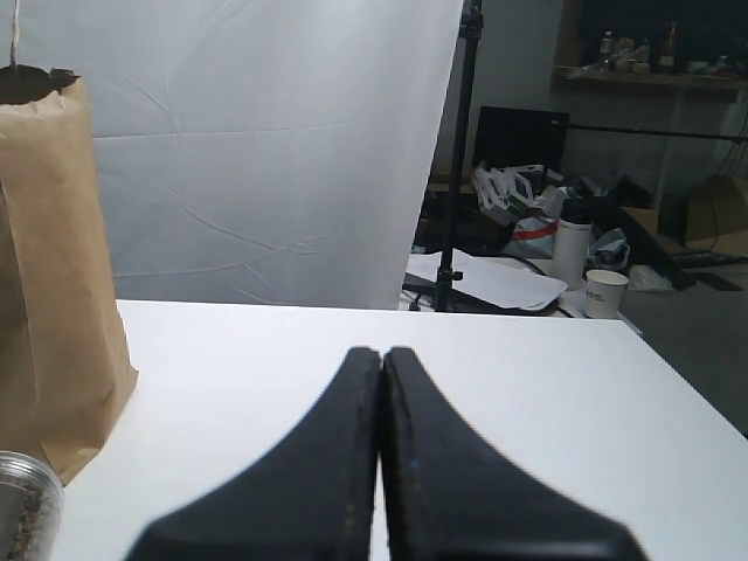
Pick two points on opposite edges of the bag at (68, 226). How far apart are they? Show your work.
True span ≈ 27.6 cm
Endpoints: (68, 71), (68, 482)
Span in the image = 482 − 71 = 411 px
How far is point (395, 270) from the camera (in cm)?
104.0
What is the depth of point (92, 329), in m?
0.395
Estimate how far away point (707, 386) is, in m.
1.863
